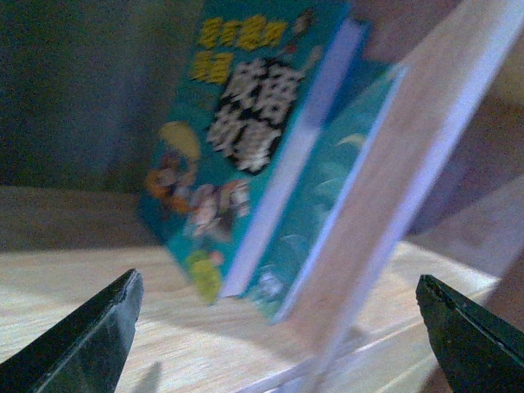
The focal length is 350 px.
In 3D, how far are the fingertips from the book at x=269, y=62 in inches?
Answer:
Approximately 8.5 inches
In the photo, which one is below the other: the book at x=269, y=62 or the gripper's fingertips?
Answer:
The gripper's fingertips
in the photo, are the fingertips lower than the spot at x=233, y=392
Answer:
No
